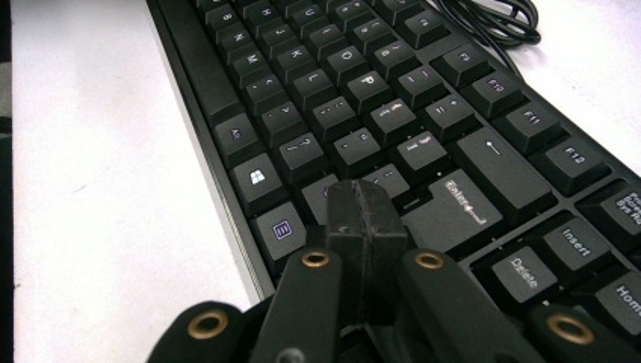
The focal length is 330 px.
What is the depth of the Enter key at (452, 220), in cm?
10.2
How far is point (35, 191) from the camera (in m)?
0.156
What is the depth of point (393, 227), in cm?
7.5
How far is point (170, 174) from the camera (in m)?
0.152
